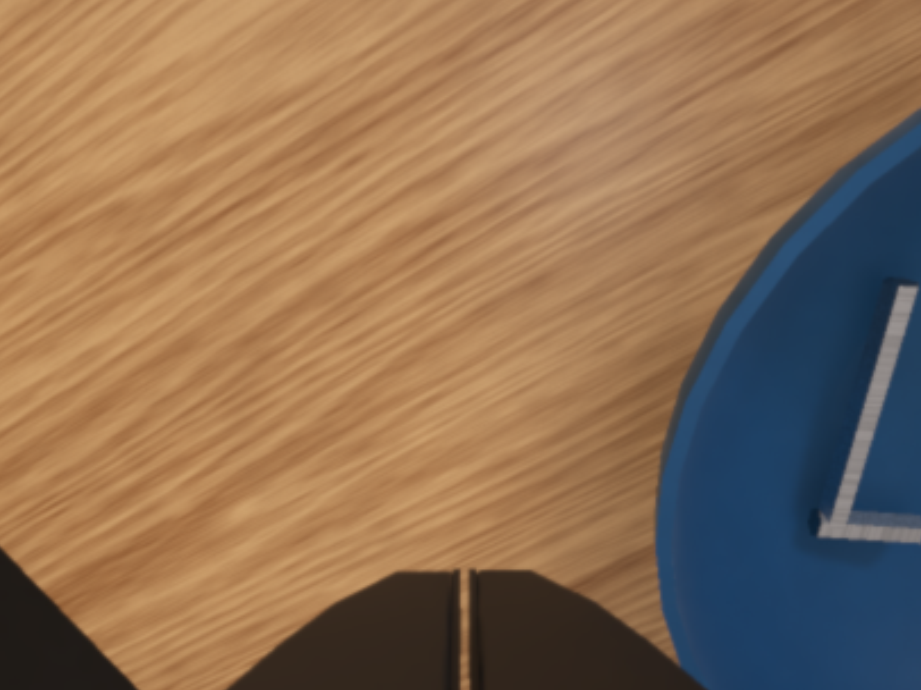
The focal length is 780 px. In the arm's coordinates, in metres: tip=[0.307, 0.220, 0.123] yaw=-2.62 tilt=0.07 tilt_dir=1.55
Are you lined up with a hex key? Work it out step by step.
Hex key: pixel (863, 425)
Where the gripper would land: (478, 340)
Gap right in the picture ≈ 0.089 m
Gap up in the picture ≈ -0.015 m
Picture right, in the arm's axes = (cos(yaw), sin(yaw)) = (cos(-2.62), sin(-2.62)) = (-0.867, -0.498)
Picture up, in the arm's axes = (-sin(yaw), cos(yaw)) = (0.498, -0.867)
Move = gap right × picture right + gap up × picture up = 0.089 × (-0.867, -0.498) + (-0.015) × (0.498, -0.867) = (-0.085, -0.031) m
Goal = tip + move = (0.307, 0.220) + (-0.085, -0.031) = (0.222, 0.189) m
Length of the move = √((-0.085)² + (-0.031)²) = 0.090 m
Lined up (within 0.02 m)? 0.090 ≥ 0.02, so no
